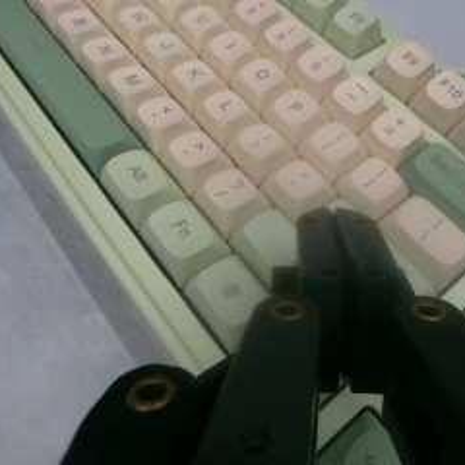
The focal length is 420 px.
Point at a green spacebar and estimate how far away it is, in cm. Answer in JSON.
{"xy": [97, 132], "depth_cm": 13.2}
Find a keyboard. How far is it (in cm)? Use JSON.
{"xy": [212, 117], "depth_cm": 13.9}
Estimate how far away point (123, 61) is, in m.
0.148
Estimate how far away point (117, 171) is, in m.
0.125
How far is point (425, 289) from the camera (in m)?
0.117
